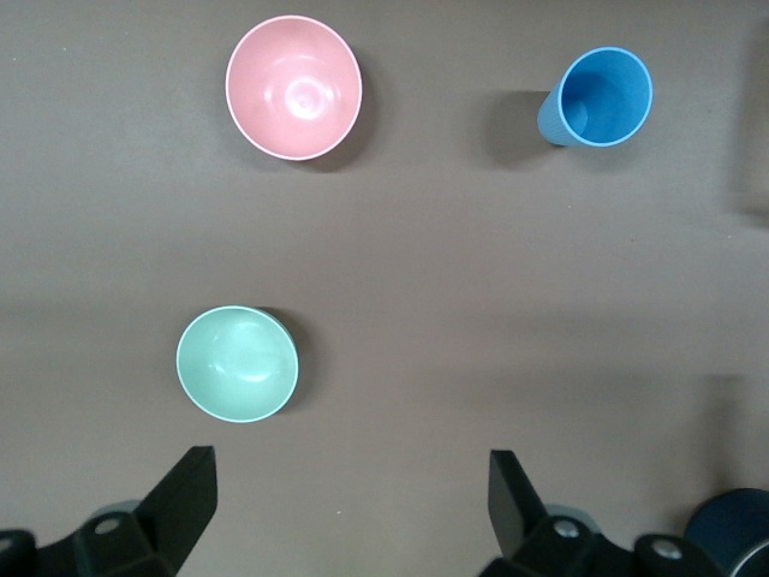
[request] Is the green bowl near 236,355 at a distance of less than 640 mm from the tips of the gripper fingers? Yes or no?
[reply] yes
